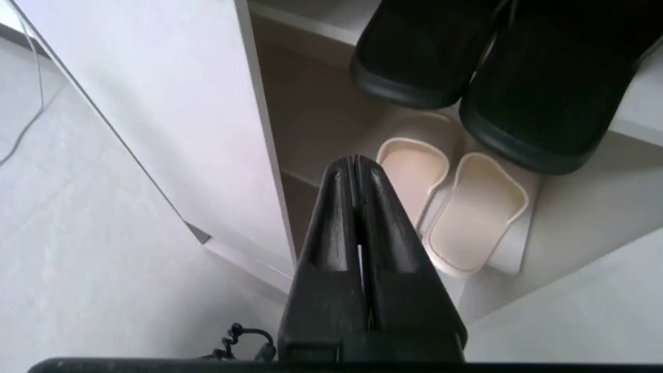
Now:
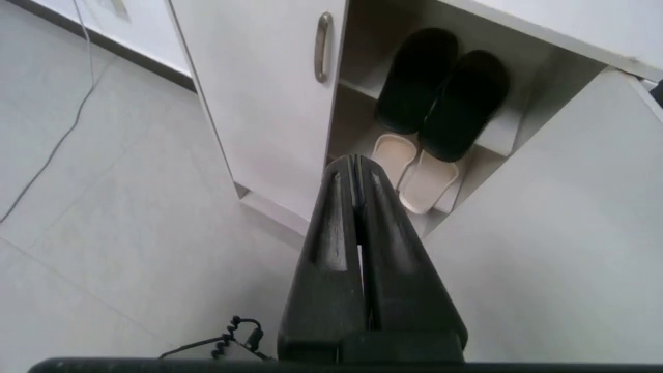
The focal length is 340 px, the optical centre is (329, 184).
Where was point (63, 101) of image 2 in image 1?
[10, 126]
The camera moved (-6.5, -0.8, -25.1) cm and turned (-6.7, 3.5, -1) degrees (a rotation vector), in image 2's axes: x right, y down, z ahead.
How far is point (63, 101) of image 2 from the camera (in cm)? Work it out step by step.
In image 1: (10, 126)
Lens distortion: small
With the camera's turn undone = (10, 126) rotated by (6.7, -3.5, 1) degrees = (-40, 73)
Disparity in x = -40 − 63 = -103 px
Pixels from centre = -40 − 329 = -369 px
Depth = (focal length × move right − pixels from centre × move ahead) / disparity = (340 × (-6.5) − (-369) × (-25.1)) / (-103) = (-2210 − 9261.9) / (-103) = -11471.9 / (-103) = 111.4 cm
